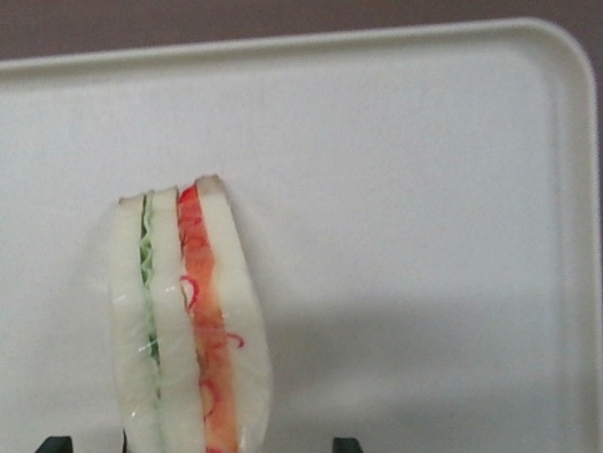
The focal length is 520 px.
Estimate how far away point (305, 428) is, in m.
0.243
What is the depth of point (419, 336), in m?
0.242
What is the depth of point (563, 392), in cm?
24.9
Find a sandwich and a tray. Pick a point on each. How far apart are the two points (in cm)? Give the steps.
Sandwich: pixel (189, 373), depth ≈ 15.8 cm
Tray: pixel (441, 227), depth ≈ 23.8 cm
Gap in the image plane ≈ 12.0 cm
Depth gap = 23.8 − 15.8 = 8.0 cm
Straight-line distance = √(gap in the image plane² + depth gap²) = √(12.0² + 8.0²) = 14.4 cm
